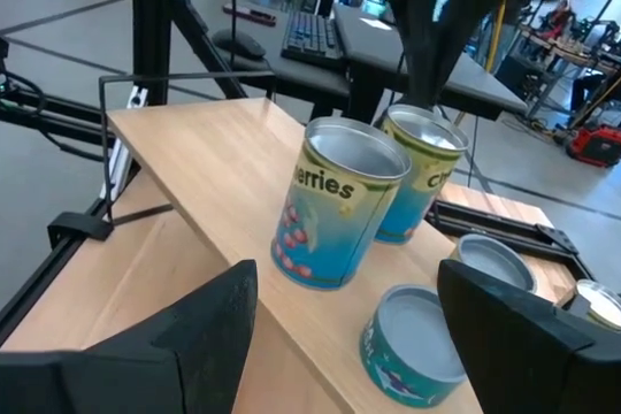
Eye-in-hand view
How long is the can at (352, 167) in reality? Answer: Looks like 0.115 metres.
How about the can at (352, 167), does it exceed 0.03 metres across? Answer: yes
